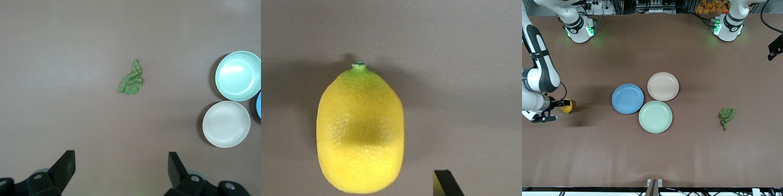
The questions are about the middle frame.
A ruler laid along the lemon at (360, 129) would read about 8.7cm.
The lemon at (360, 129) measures 5.6cm across.
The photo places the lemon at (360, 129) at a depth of 20.0cm.
